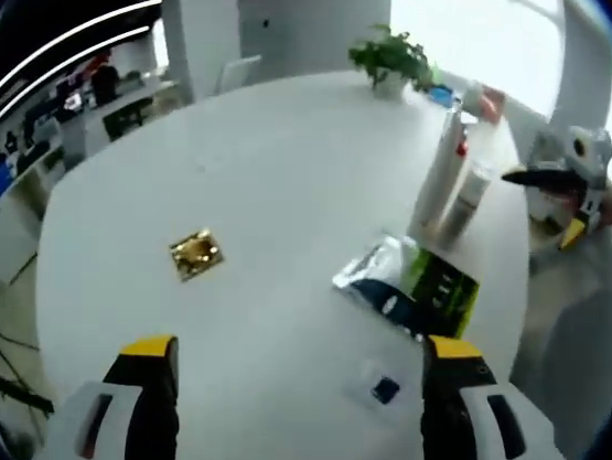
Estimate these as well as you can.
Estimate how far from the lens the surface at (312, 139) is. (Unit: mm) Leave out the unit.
504

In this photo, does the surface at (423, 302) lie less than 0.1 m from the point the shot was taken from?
no

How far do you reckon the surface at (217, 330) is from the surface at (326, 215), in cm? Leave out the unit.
21

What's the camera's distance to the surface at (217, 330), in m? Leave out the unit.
0.21

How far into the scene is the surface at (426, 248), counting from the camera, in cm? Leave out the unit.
29

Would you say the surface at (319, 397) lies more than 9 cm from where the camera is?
yes

